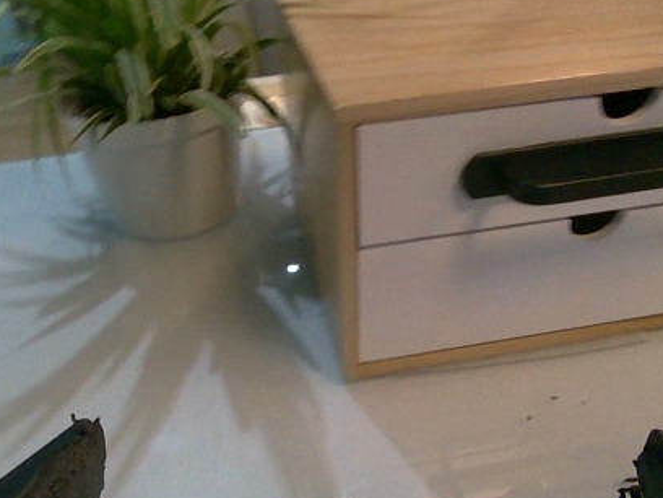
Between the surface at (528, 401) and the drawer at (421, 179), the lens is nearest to the drawer at (421, 179).
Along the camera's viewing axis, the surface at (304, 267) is 60 centimeters out.
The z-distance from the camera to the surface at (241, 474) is 41 centimeters.
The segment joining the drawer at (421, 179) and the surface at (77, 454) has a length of 32 centimeters.
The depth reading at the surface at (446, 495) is 39 centimeters.
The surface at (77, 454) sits 9 centimeters from the camera.
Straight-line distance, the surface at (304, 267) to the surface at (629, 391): 29 centimeters.
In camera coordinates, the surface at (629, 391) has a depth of 46 centimeters.
